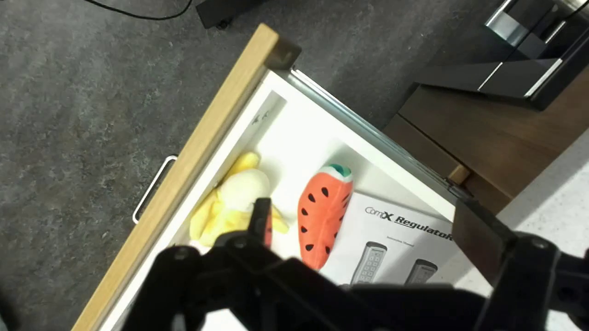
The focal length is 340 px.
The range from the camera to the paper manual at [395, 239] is 41.2cm.
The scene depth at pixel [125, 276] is 34.7cm.
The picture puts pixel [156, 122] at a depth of 119.8cm.
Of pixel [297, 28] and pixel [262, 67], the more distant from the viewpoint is pixel [297, 28].
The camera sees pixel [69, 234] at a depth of 138.0cm.
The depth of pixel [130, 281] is 38.0cm.
